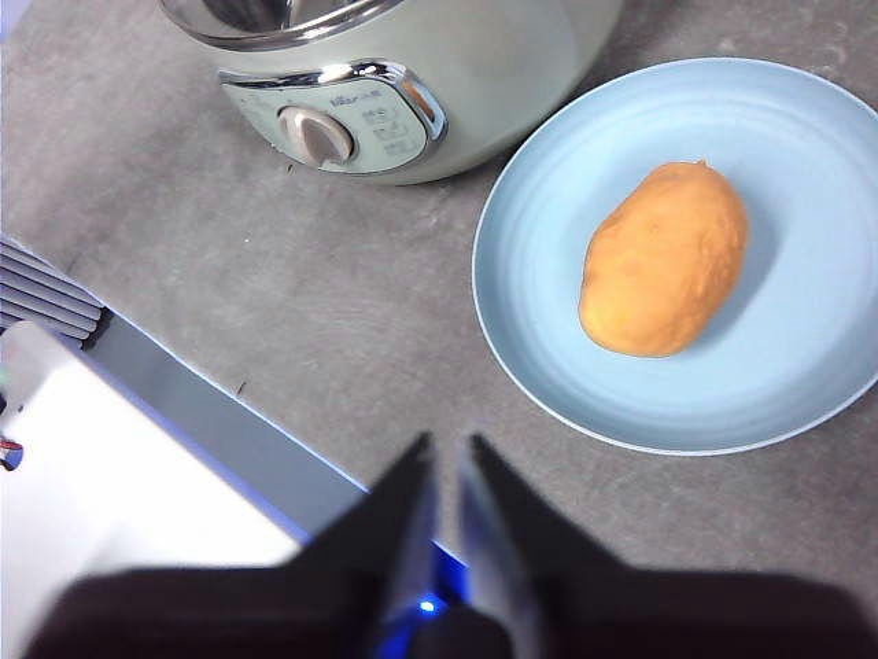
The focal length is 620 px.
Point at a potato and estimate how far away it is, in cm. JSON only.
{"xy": [666, 254], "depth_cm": 25.5}
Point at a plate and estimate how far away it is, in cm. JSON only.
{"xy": [785, 356], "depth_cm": 27.4}
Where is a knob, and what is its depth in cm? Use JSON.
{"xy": [318, 137], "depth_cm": 31.2}
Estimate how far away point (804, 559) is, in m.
0.251
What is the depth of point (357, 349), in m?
0.366
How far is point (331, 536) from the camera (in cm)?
8.7
